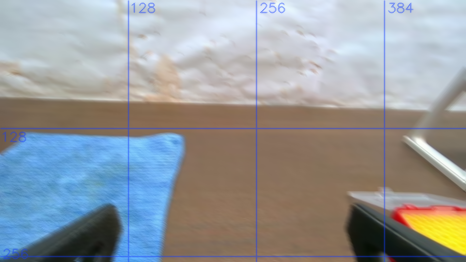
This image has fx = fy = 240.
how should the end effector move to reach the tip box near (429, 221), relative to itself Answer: 20.5 centimetres to the right, 11.9 centimetres down and 12.0 centimetres forward, gripper frame.
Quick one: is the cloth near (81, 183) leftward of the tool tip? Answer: yes
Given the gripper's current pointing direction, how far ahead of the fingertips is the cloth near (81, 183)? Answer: Close to 19.1 centimetres.
